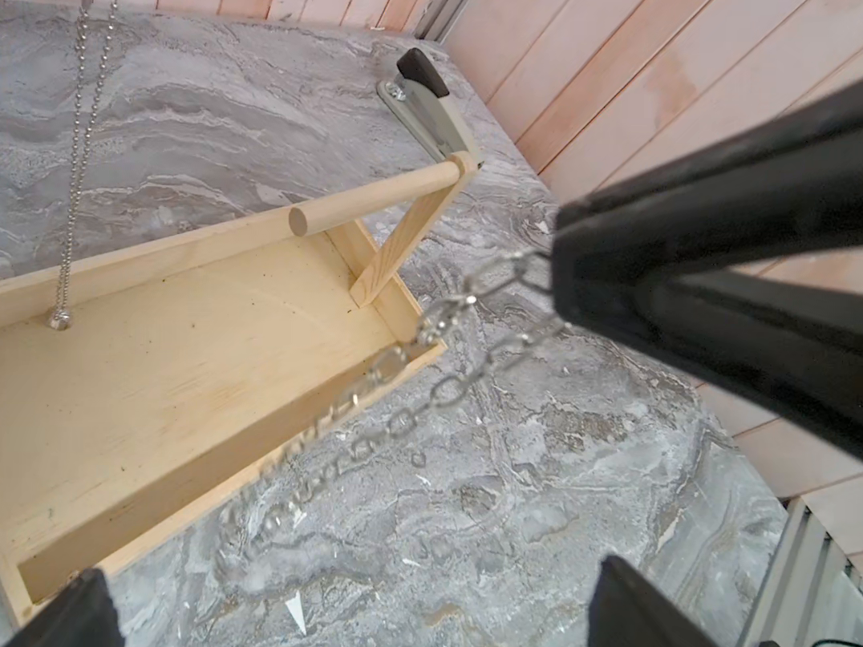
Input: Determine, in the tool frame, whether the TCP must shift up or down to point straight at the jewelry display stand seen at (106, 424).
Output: down
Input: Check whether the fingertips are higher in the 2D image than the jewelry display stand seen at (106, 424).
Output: no
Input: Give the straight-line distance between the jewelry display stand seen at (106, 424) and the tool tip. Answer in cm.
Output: 24.9 cm
